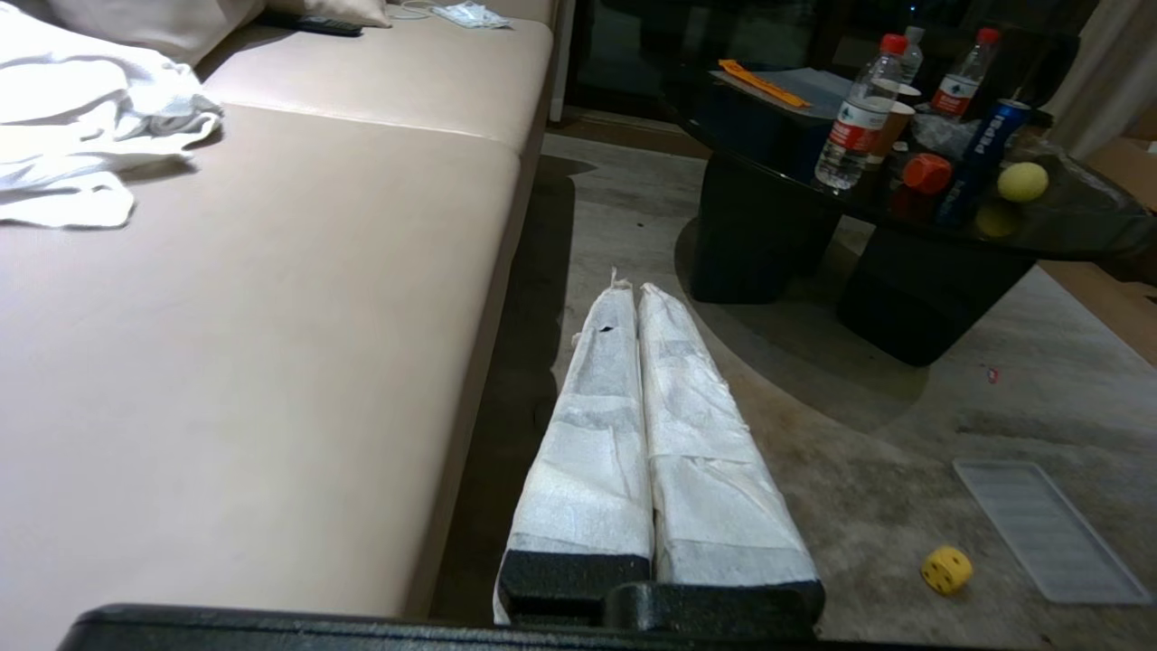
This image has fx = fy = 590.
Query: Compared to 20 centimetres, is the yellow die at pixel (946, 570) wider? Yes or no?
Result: No.
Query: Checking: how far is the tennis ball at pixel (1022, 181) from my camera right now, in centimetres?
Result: Approx. 95.4 centimetres.
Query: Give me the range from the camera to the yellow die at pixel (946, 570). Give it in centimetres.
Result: Approx. 85.8 centimetres.
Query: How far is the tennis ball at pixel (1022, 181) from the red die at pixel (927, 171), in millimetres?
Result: Approx. 179 millimetres.
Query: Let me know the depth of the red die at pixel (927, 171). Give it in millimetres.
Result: Approx. 923 millimetres.
